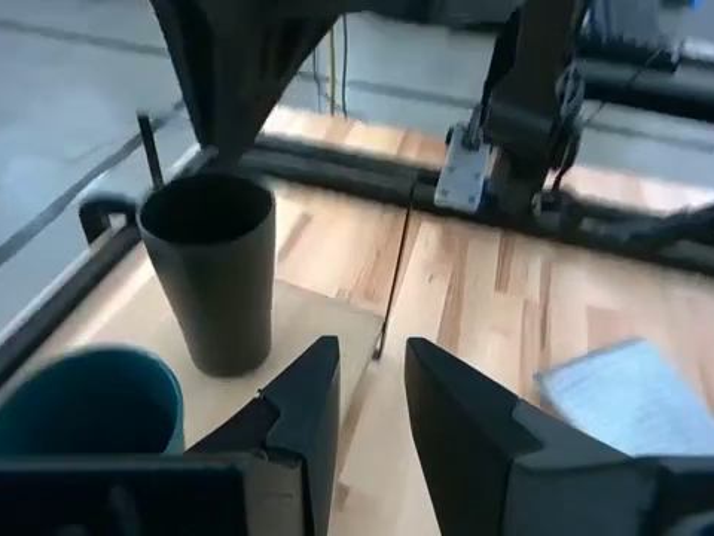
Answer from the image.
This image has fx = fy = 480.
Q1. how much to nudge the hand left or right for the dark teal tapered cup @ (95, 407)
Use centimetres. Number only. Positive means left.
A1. +13.2

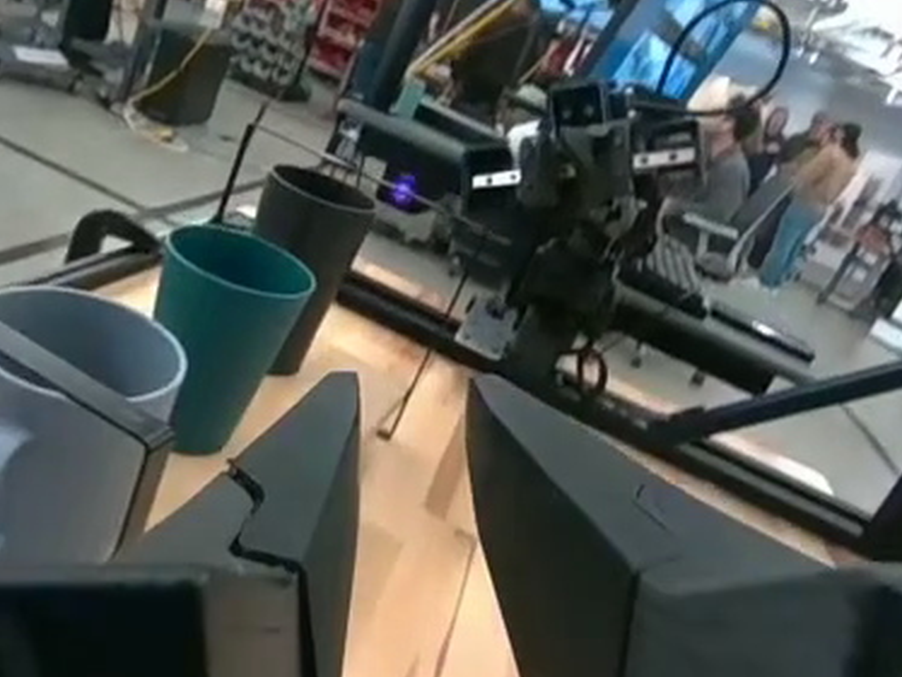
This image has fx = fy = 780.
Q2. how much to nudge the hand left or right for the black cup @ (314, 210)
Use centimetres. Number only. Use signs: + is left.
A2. +3.1

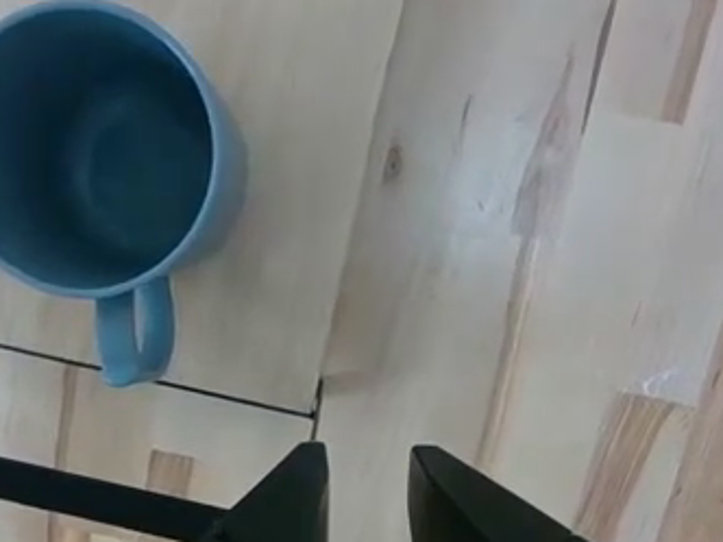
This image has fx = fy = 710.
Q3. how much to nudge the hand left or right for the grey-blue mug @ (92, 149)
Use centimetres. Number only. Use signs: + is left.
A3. +10.0

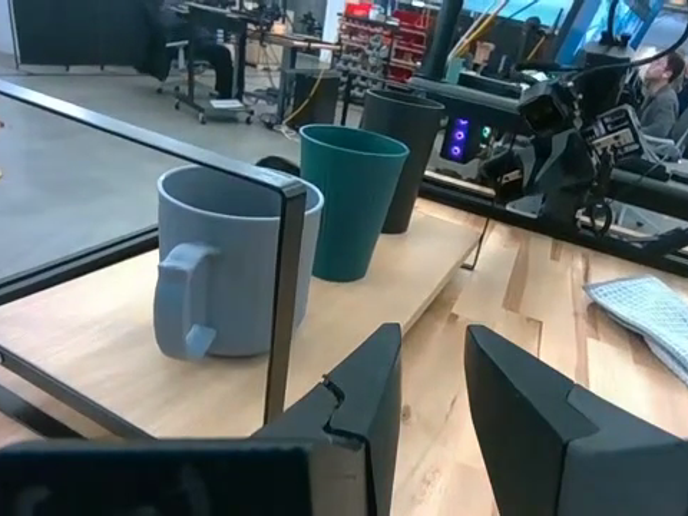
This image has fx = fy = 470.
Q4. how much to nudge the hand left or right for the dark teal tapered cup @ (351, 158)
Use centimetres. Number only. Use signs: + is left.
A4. +3.9

